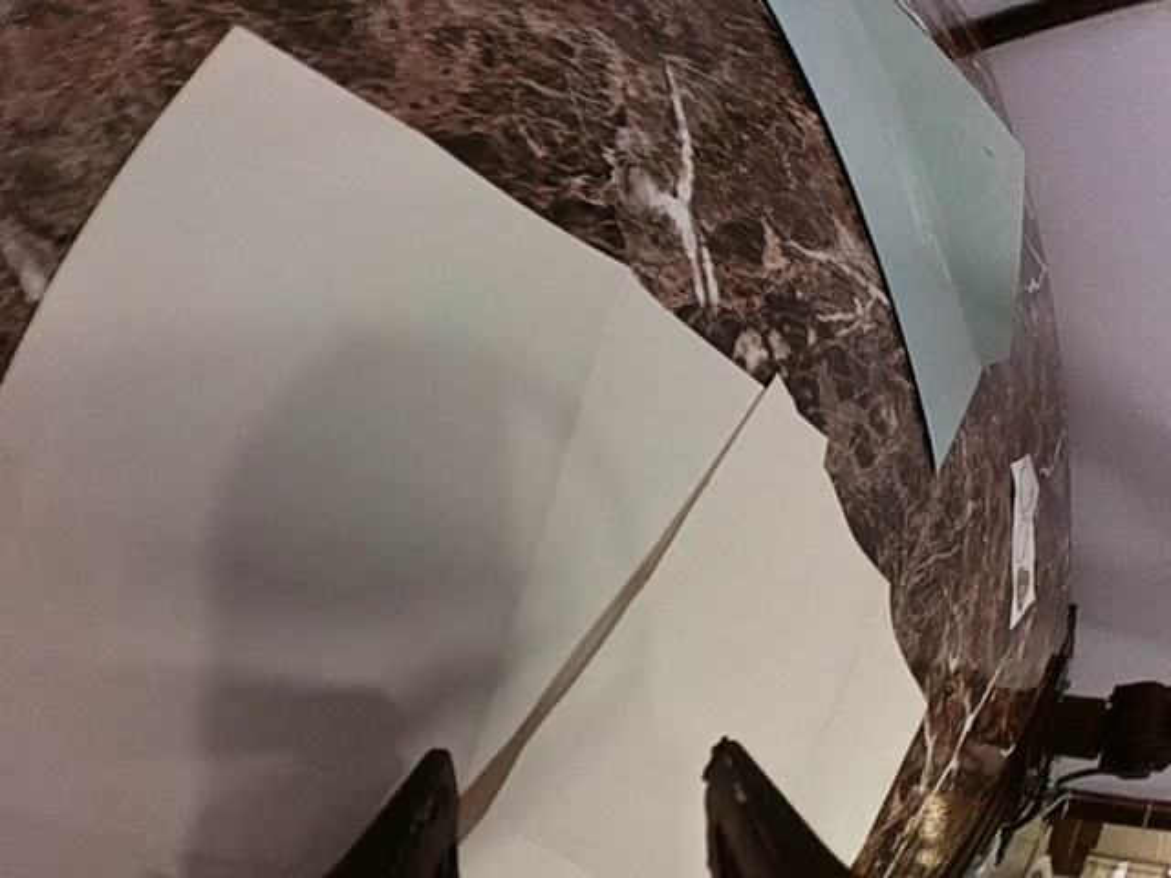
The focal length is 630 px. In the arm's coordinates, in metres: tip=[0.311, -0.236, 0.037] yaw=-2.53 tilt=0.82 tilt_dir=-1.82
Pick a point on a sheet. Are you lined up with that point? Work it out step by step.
Sheet: at (352, 434)
Where the gripper would land if lowered vertically: (505, 732)
Offset right in the picture ~ -0.028 m
Offset up in the picture ~ 0.055 m
Picture right, in the arm's axes = (cos(yaw), sin(yaw)) = (cos(-2.53), sin(-2.53)) = (-0.819, -0.574)
Picture up, in the arm's axes = (-sin(yaw), cos(yaw)) = (0.574, -0.819)
Move = offset right * picture right + offset up * picture up = -0.028 * (-0.819, -0.574) + 0.055 * (0.574, -0.819) = (0.055, -0.029) m
Goal = tip + move = (0.311, -0.236) + (0.055, -0.029) = (0.366, -0.265) m
Distance to move = sqrt(0.055**2 + (-0.029)**2) = 0.062 m
Lined up (within 0.02 m)? 0.062 >= 0.02, so no
